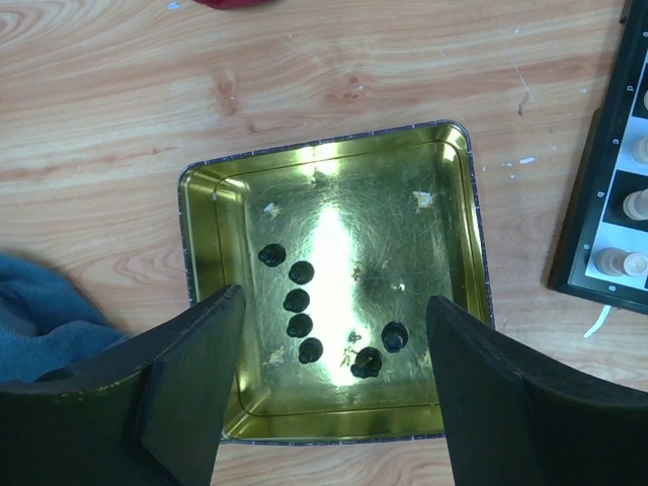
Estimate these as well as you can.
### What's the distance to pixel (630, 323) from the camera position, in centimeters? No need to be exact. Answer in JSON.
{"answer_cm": 26}

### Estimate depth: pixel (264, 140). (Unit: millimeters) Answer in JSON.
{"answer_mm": 309}

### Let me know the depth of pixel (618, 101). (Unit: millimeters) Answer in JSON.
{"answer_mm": 249}

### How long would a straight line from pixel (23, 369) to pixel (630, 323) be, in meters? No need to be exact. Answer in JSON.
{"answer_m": 0.38}

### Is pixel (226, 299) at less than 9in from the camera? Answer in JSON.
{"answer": true}

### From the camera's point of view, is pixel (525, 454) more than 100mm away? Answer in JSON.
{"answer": false}

